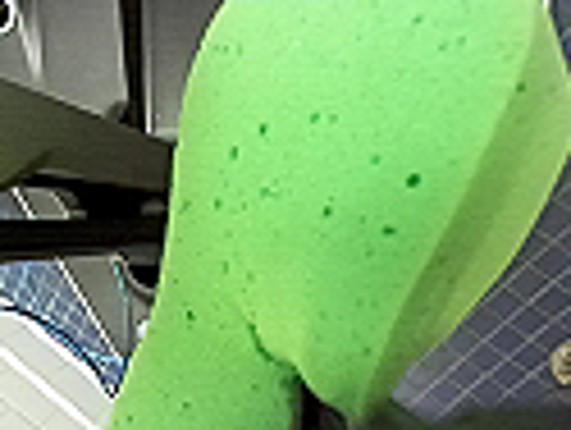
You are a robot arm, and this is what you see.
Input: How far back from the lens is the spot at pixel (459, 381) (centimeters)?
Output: The spot at pixel (459, 381) sits about 76 cm away.
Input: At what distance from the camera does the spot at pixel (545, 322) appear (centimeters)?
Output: The camera is 70 cm from the spot at pixel (545, 322).
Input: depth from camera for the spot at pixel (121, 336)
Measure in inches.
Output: The camera is 21 in from the spot at pixel (121, 336).
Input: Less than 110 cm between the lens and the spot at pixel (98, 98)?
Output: Yes.
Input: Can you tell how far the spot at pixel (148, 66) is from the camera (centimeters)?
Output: The spot at pixel (148, 66) sits about 49 cm away.
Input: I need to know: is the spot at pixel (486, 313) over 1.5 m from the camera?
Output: No.
